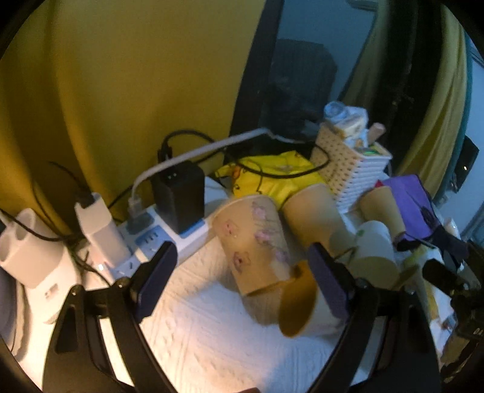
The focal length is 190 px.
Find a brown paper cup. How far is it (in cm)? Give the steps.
Location: (247, 227)
Edge pixels: (226, 255), (283, 231)
Size in the image = √((283 - 226)² + (255 - 231)²) = 62 px
True size ≈ 5.7 cm
Distance from the camera = focal length × true size / size in the image = 190 × 5.7 / 62 = 17.5 cm
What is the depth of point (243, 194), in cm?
21.5
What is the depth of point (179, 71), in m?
0.121
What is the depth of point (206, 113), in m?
0.171
